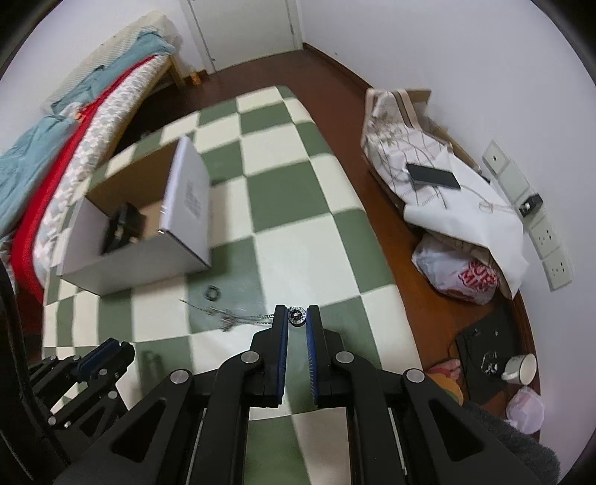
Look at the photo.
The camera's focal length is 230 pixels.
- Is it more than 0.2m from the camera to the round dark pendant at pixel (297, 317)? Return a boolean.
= False
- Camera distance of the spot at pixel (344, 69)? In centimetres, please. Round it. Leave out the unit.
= 111
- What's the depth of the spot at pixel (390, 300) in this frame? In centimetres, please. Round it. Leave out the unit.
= 17
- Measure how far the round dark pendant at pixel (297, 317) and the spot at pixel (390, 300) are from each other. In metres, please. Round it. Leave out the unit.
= 0.09
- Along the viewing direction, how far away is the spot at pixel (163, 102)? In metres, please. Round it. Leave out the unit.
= 1.45
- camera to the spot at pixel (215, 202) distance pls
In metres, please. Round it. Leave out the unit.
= 0.24
